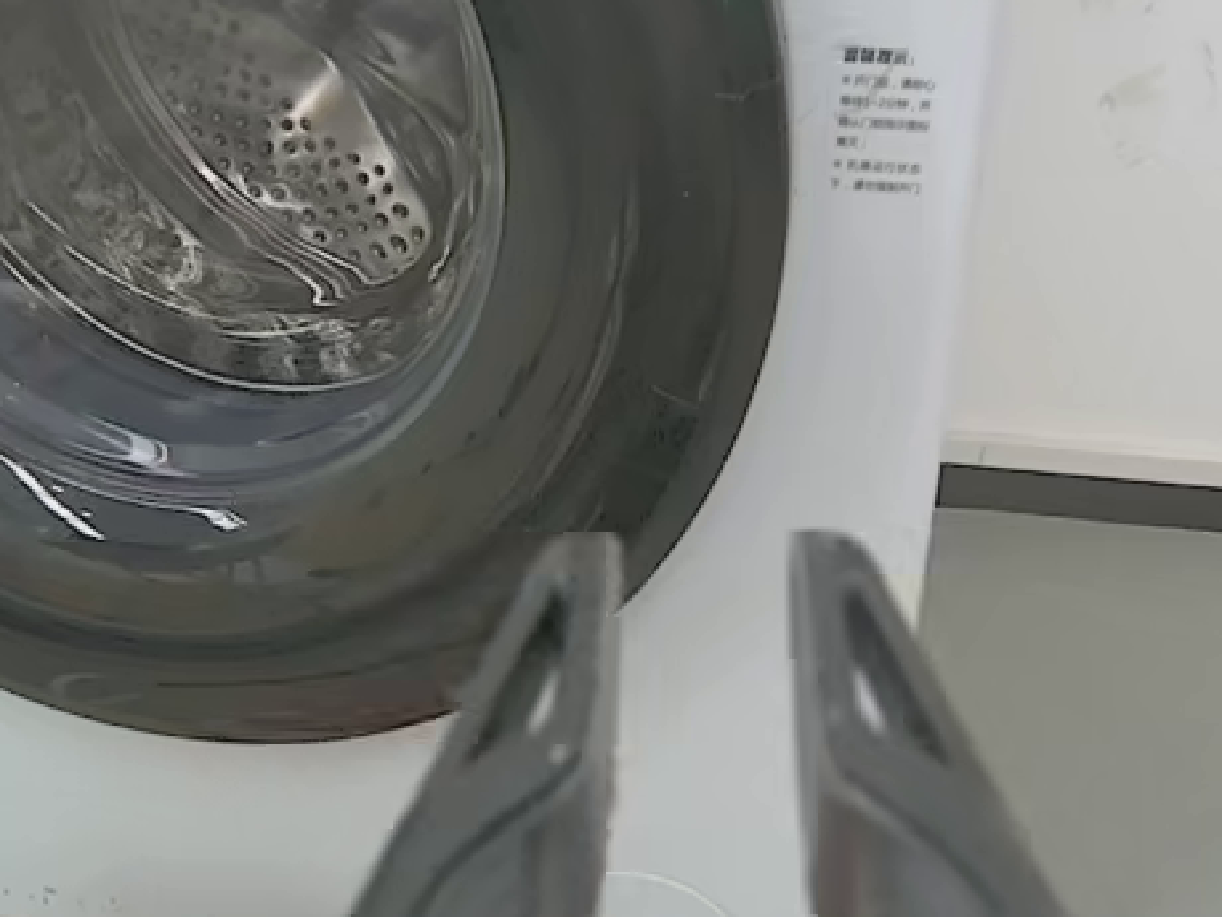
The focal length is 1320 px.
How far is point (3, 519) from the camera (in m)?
0.546
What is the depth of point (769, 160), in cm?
39.1
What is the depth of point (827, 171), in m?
0.433
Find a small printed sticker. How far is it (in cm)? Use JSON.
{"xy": [885, 89], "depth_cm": 41.7}
